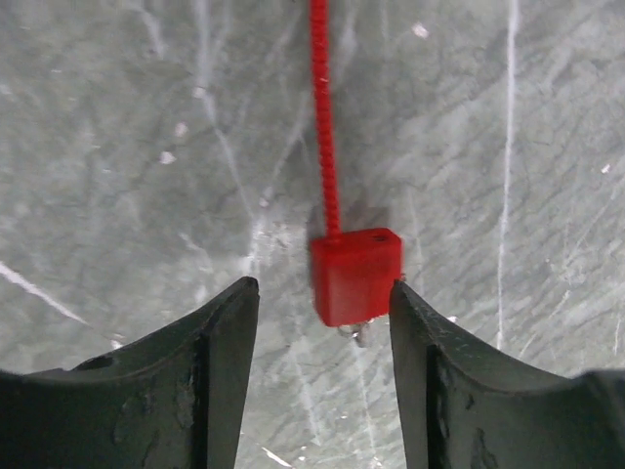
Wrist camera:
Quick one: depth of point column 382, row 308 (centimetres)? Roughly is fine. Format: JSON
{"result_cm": 16}
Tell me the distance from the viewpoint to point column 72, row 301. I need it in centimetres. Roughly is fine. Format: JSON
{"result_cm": 16}
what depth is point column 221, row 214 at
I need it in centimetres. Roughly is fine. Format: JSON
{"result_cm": 16}
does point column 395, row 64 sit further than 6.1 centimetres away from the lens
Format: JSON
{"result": true}
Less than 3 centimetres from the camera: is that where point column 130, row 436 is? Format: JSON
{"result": false}
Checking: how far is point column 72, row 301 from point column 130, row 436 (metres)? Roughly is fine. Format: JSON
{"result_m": 0.12}
